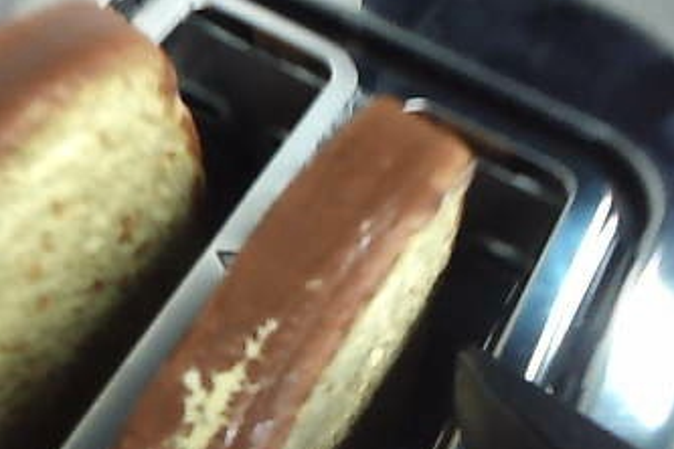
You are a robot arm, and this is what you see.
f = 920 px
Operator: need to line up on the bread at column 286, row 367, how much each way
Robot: right by 0.9 centimetres and up by 0.5 centimetres
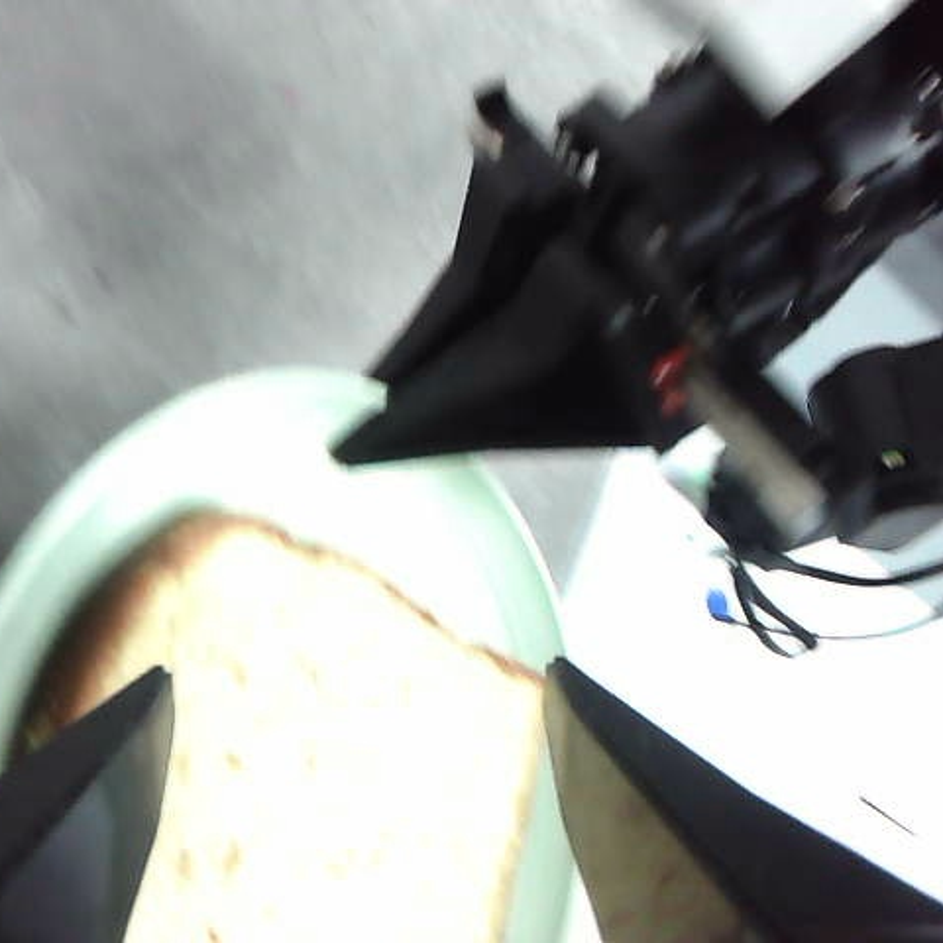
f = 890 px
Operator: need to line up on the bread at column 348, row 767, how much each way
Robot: left by 0.4 centimetres and down by 6.0 centimetres
